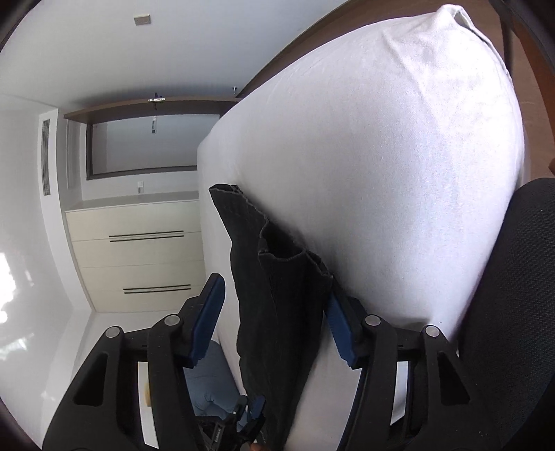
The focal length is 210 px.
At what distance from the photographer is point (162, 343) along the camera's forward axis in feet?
0.20

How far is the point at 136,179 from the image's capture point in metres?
2.45

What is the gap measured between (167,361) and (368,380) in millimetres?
63

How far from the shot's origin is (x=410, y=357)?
61mm

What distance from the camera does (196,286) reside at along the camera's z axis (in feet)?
10.05

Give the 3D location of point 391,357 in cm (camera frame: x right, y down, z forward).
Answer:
(4.1, 4.4, 5.4)

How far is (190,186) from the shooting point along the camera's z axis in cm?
262.3

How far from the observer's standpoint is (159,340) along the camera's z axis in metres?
0.06

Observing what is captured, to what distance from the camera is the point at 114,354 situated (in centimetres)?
5.0

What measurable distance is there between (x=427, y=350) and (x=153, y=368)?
94 mm

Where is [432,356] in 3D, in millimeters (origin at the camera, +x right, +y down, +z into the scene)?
(58, 46, 50)

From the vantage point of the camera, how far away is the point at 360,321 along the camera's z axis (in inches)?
3.14
